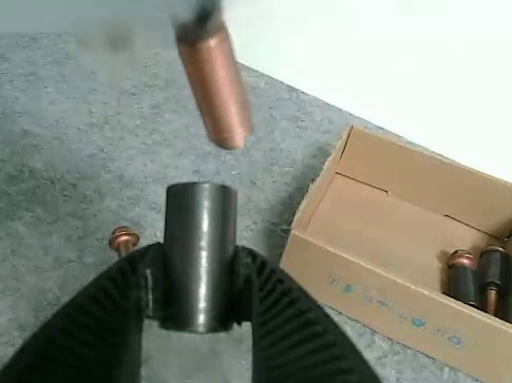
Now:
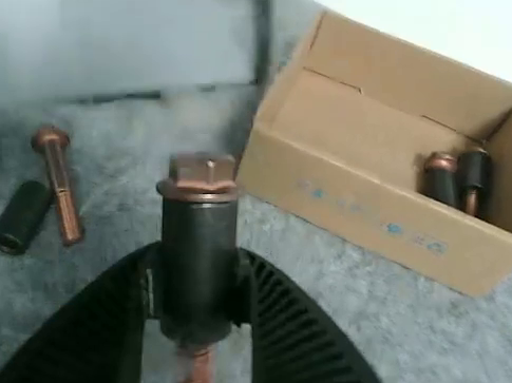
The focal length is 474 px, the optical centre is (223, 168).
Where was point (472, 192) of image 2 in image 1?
[492, 288]
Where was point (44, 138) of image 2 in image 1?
[119, 238]
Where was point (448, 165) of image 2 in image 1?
[468, 262]
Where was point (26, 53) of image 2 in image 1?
[104, 164]
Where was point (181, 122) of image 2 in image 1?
hidden
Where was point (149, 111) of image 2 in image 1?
hidden
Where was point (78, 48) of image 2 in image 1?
[145, 159]
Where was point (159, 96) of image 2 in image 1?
hidden
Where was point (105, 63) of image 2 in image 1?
[166, 172]
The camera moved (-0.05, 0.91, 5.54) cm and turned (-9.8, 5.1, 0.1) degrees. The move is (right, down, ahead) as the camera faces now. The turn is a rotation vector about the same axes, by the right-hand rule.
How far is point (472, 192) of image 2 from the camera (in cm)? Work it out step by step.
In image 1: (492, 288)
Lens distortion: small
With the camera's turn undone = (492, 288) rotated by (9.8, -5.1, -0.1) degrees = (433, 201)
Shift in x = 433 − 472 = -39 px
Pixels from centre = 433 − 223 = 210 px
Depth = (focal length × move right − pixels from centre × move ahead) ÷ shift = (474 × (-0.05) − 210 × 5.54) ÷ (-39) = (-23.7 − 1163.4) ÷ (-39) = -1187.1 ÷ (-39) = 30.4 cm
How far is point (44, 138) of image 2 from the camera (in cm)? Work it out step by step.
In image 1: (119, 238)
Lens distortion: small
With the camera's turn undone = (119, 238) rotated by (9.8, -5.1, -0.1) degrees = (75, 157)
Shift in x = 75 − 44 = 31 px
Pixels from centre = 75 − 223 = -148 px
Depth = (focal length × move right − pixels from centre × move ahead) ÷ shift = (474 × (-0.05) − (-148) × 5.54) ÷ 31 = (-23.7 − (-819.92)) ÷ 31 = 796.22 ÷ 31 = 25.7 cm
